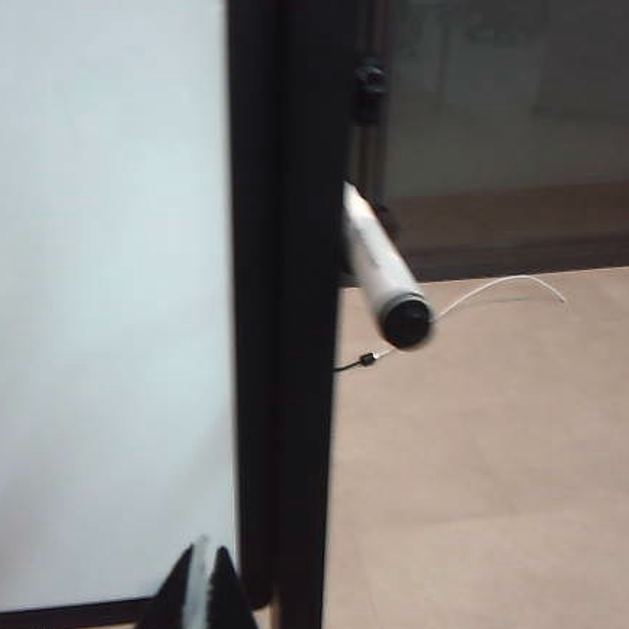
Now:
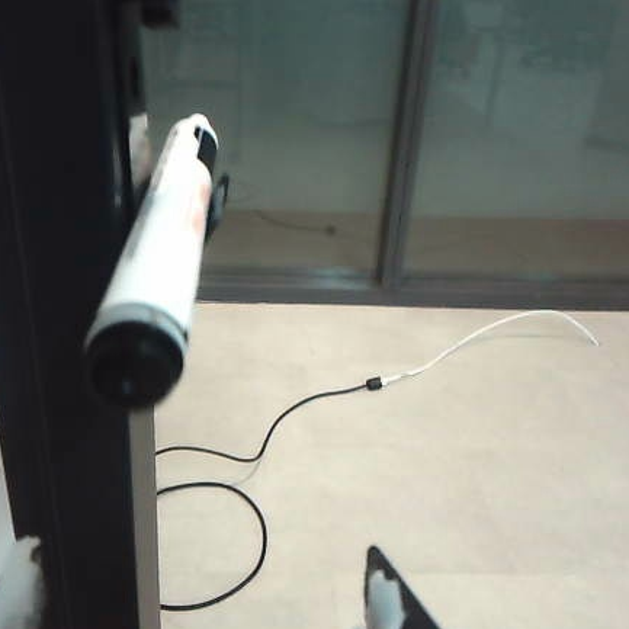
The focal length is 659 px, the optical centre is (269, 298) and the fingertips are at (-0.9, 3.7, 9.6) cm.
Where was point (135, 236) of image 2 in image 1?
[365, 254]
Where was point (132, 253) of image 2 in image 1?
[376, 264]
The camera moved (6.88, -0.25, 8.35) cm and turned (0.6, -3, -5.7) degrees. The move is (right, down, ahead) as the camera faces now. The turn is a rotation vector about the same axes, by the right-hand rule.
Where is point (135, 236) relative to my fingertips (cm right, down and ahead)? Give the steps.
Same point in image 1: (365, 254)
Lens distortion: small
With the camera's turn undone = (365, 254) rotated by (-0.6, 3, 5.7) degrees = (404, 272)
Disparity in x = 404 − 135 = 269 px
Pixels from centre = 404 − 269 = 135 px
Depth = (focal length × move right − pixels from centre × move ahead) ÷ disparity = (659 × 6.88 − 135 × 8.35) ÷ 269 = (4533.92 − 1127.25) ÷ 269 = 3406.67 ÷ 269 = 12.7 cm
Right of the camera = (x − centre x) × depth ÷ focal length = (135 − 269) × 12.7 ÷ 659 = -2.6 cm
Down from the camera = (y − centre y) × depth ÷ focal length = (236 − 298) × 12.7 ÷ 659 = -1.2 cm
From the fingertips = (right, down, depth) − fingertips = (-2.6, -1.2, 12.7) − (-0.9, 3.7, 9.6) = (-1.7, -4.9, 3.1) cm
Would closing now pinch that exact spot? no
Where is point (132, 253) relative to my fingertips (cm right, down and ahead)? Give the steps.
Same point in image 1: (376, 264)
Lens distortion: small
With the camera's turn undone = (376, 264) rotated by (-0.6, 3, 5.7) degrees = (414, 283)
Disparity in x = 414 − 132 = 282 px
Pixels from centre = 414 − 269 = 145 px
Depth = (focal length × move right − pixels from centre × move ahead) ÷ disparity = (659 × 6.88 − 145 × 8.35) ÷ 282 = (4533.92 − 1210.75) ÷ 282 = 3323.17 ÷ 282 = 11.8 cm
Right of the camera = (x − centre x) × depth ÷ focal length = (132 − 269) × 11.8 ÷ 659 = -2.5 cm
Down from the camera = (y − centre y) × depth ÷ focal length = (253 − 298) × 11.8 ÷ 659 = -0.8 cm
From the fingertips = (right, down, depth) − fingertips = (-2.5, -0.8, 11.8) − (-0.9, 3.7, 9.6) = (-1.6, -4.5, 2.2) cm
Would closing now pinch that exact spot? no
